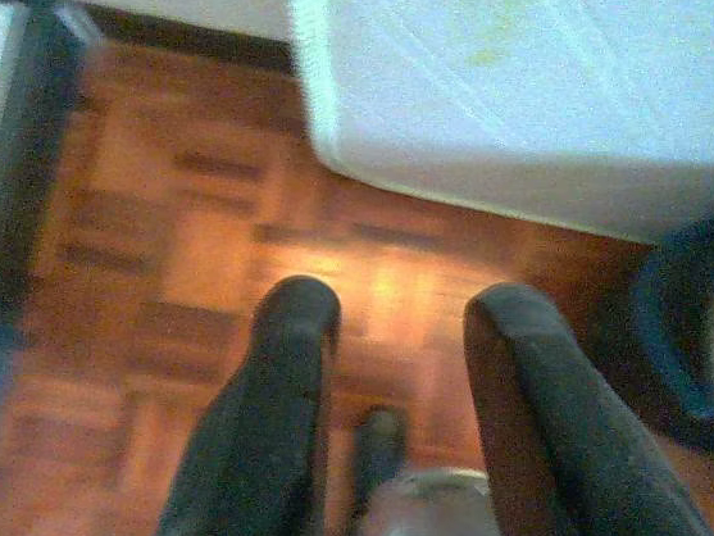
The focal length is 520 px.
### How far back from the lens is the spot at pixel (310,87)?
Looks like 448 mm.

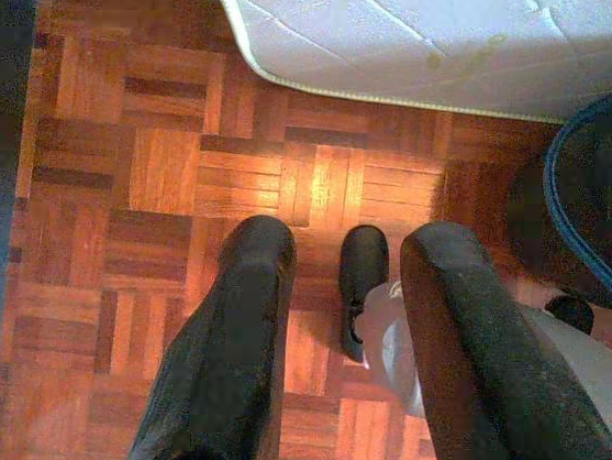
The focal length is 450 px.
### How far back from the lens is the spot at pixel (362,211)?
Looks like 660 mm.

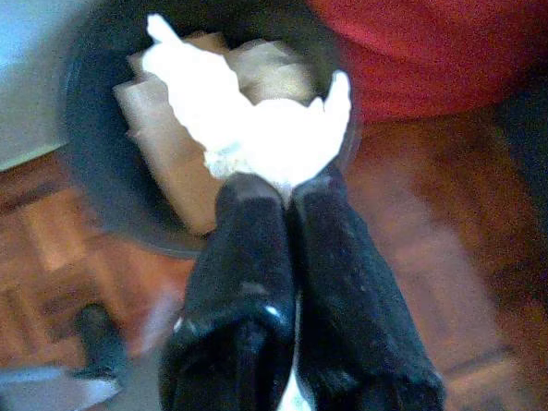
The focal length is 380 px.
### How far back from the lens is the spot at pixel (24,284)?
Looks like 666 mm.

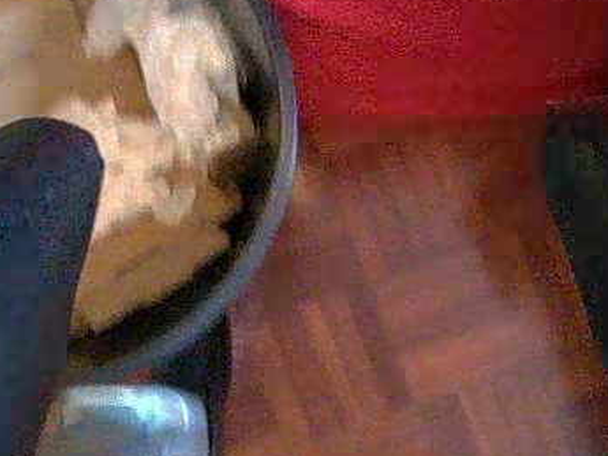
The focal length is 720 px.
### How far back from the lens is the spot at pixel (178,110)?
Looks like 478 mm.

